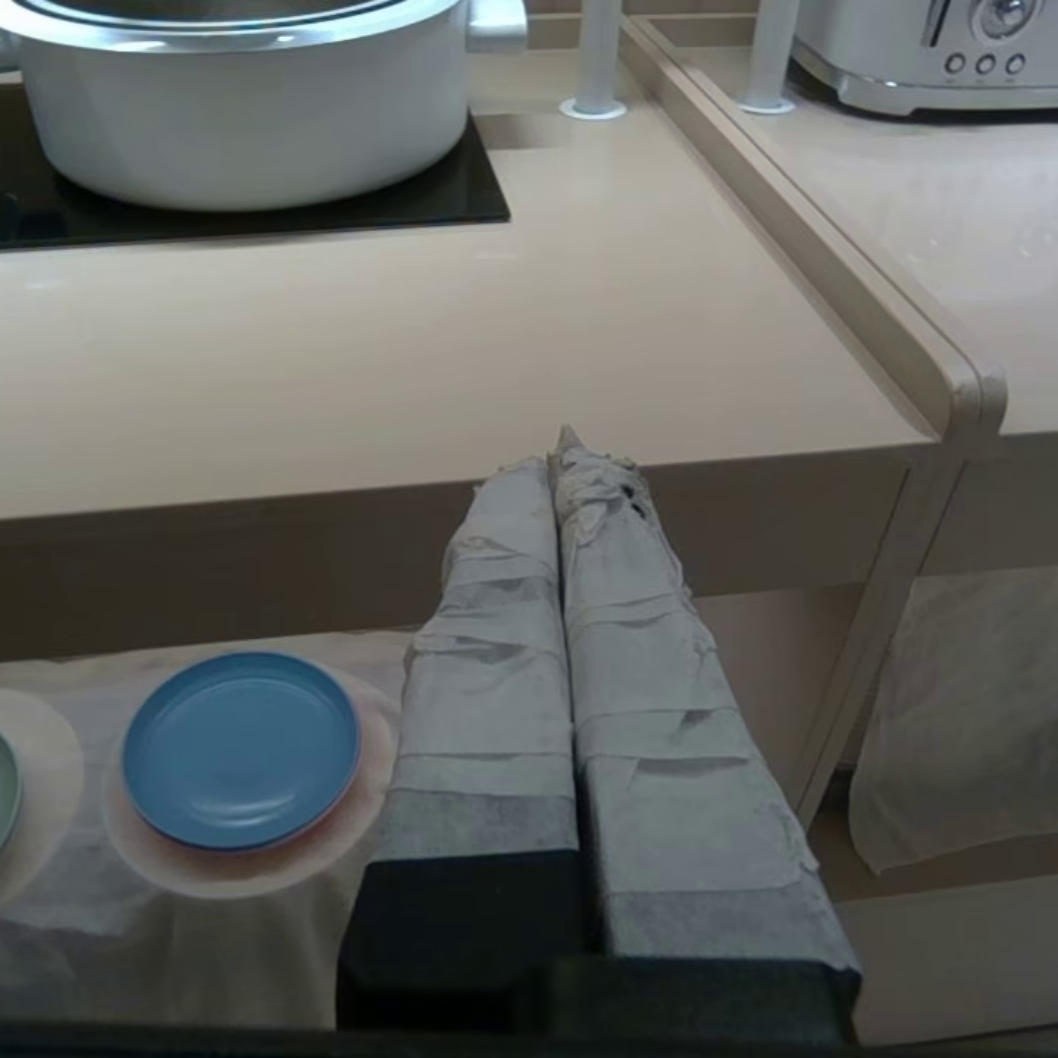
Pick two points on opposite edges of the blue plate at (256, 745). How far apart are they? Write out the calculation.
Physical span ≈ 18.7 cm
Edge pixels: (127, 789), (355, 713)
Apparent span = √((355 − 127)² + (789 − 713)²) = 240 px
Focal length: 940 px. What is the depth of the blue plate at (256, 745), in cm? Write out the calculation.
Distance from the camera = focal length × physical span ÷ apparent span = 940 × 18.7 ÷ 240 = 73.2 cm
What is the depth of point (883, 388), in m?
0.462
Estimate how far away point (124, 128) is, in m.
0.571
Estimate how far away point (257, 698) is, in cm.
81.1
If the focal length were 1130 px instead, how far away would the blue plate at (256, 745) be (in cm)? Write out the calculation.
Distance from the camera = focal length × physical span ÷ apparent span = 1130 × 18.7 ÷ 240 = 88.0 cm
